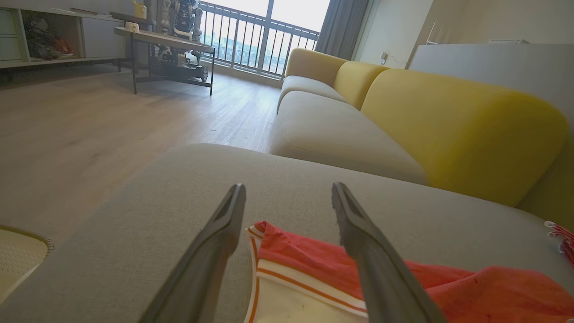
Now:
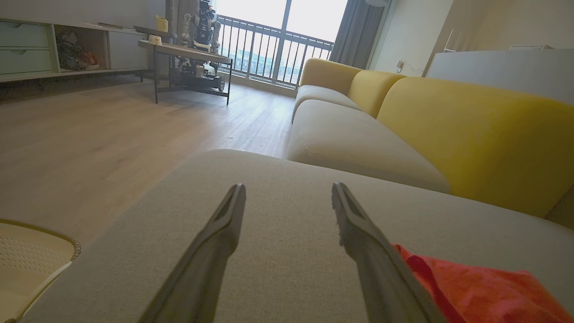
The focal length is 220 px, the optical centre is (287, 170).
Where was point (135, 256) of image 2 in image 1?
[104, 256]
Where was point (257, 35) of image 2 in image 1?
[241, 23]
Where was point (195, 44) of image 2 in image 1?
[176, 31]
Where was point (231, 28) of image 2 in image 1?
[214, 16]
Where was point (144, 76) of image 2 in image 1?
[121, 65]
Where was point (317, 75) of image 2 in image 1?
[302, 66]
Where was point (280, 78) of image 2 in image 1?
[265, 68]
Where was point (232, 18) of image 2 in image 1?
[215, 5]
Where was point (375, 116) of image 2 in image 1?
[359, 108]
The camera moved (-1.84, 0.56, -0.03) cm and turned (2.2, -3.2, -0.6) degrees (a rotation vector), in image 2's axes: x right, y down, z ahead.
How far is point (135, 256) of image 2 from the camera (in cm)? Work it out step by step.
Match in image 1: (104, 256)
Lens distortion: too large to triangulate
Depth: about 23.2 cm
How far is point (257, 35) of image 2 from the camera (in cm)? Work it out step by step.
Match in image 1: (241, 23)
Lens distortion: small
With the camera's turn undone = (241, 23) rotated by (-2.2, 3.2, 0.6) degrees = (256, 36)
Disparity in x = 256 - 257 = -1 px, too small to triangulate
Depth: about 367.9 cm
